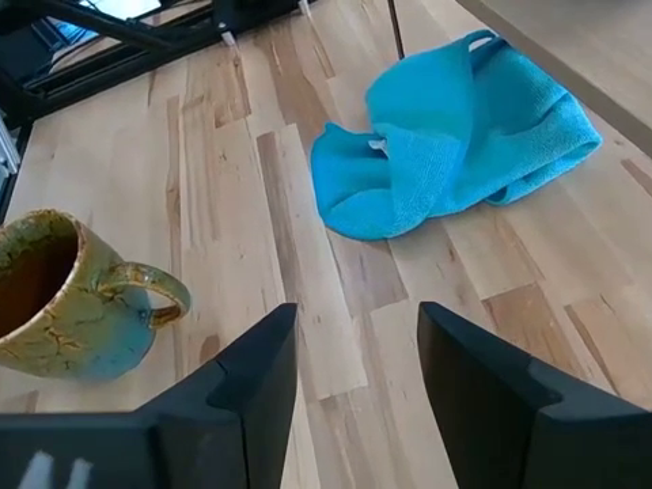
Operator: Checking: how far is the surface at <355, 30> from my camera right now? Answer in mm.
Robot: 518 mm, roughly.
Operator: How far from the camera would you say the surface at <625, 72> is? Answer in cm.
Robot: Roughly 17.8 cm from the viewpoint.
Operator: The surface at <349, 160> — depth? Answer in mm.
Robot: Around 361 mm.
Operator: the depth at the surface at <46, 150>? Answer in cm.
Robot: It's roughly 56.8 cm from the lens.
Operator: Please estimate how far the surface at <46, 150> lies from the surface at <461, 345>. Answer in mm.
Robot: ~639 mm
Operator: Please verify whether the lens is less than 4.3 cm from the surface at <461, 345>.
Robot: nope
